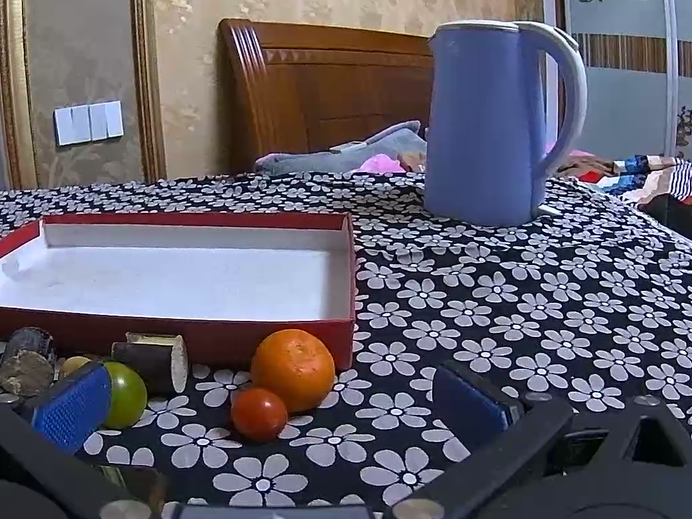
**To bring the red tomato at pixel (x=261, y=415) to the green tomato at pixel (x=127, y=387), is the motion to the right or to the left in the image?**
left

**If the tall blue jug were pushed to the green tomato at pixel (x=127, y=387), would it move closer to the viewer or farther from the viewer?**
closer

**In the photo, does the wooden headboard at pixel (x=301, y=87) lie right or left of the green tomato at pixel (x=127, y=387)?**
right

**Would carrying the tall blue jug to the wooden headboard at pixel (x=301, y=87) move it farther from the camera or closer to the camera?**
farther

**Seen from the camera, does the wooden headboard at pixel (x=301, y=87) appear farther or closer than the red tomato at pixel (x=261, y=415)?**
farther

